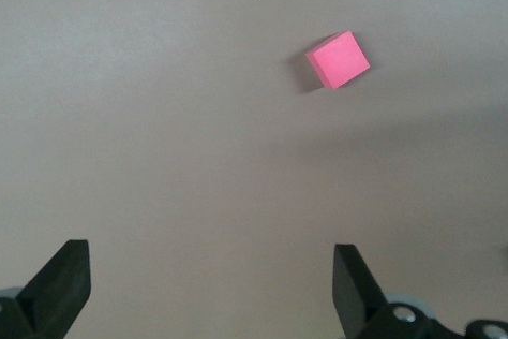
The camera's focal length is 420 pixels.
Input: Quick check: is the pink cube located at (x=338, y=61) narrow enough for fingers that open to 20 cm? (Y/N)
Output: Y
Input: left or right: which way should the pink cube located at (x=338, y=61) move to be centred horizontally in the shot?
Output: left
